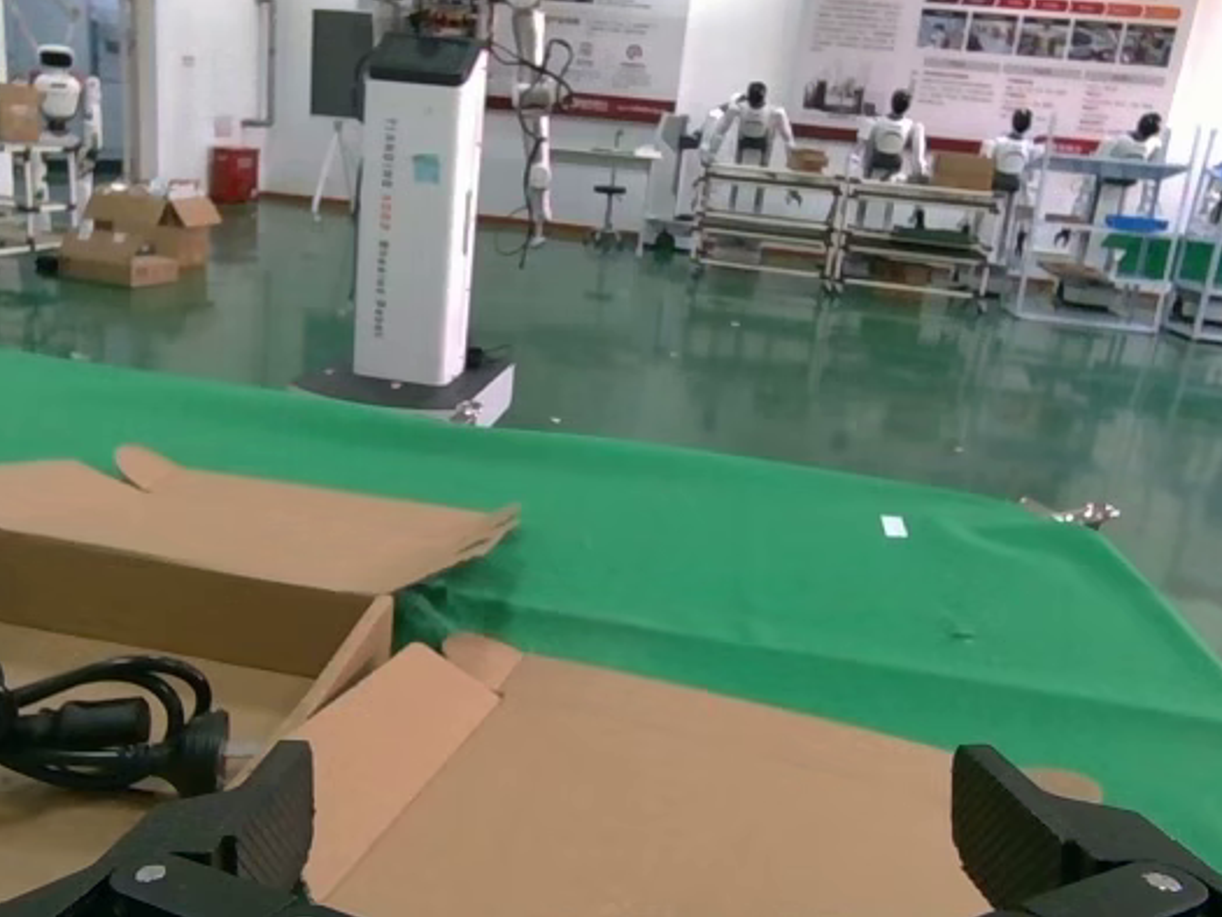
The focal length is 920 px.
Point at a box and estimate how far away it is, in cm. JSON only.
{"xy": [960, 171], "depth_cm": 600.0}
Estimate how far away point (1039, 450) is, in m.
3.46
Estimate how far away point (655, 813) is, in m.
0.37
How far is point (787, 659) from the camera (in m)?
0.52
